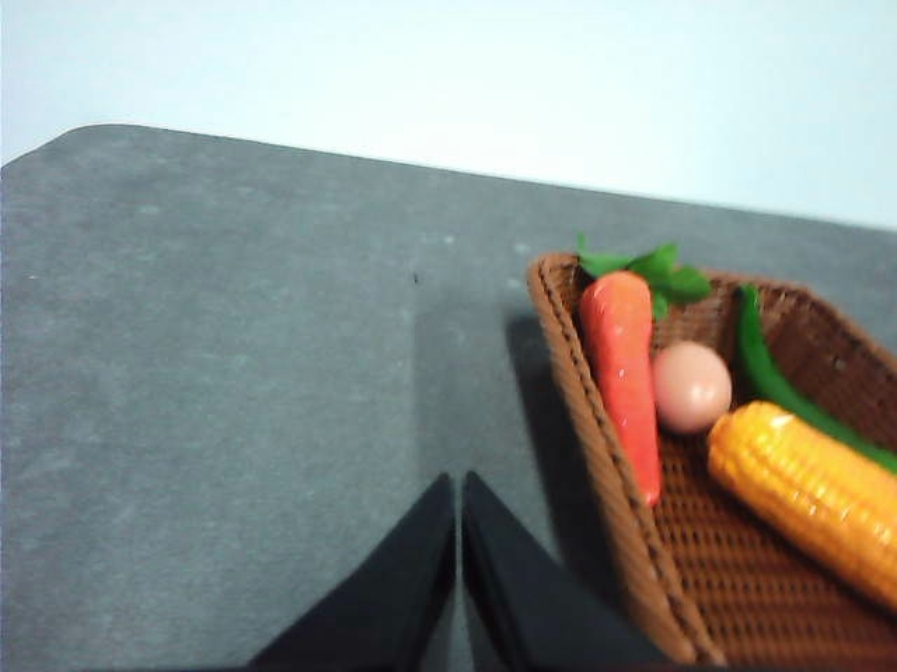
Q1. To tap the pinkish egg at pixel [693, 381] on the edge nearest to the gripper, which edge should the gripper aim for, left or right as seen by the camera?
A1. Left

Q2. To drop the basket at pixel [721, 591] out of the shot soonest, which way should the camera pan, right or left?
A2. Left

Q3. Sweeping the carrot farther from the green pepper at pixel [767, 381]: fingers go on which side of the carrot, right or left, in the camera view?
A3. Right

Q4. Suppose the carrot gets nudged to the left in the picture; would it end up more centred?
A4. Yes

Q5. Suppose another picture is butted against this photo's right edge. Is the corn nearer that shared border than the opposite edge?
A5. Yes

